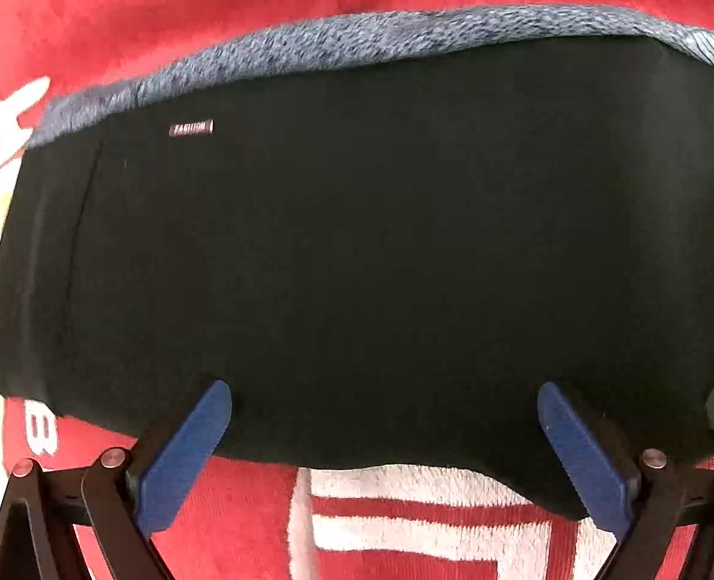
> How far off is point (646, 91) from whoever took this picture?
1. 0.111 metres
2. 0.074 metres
1
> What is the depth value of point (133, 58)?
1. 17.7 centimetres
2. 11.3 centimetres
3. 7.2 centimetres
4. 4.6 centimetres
1
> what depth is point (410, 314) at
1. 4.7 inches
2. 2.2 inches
1
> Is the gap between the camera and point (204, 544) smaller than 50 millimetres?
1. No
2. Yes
1
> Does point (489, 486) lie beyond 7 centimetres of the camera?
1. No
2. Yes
2
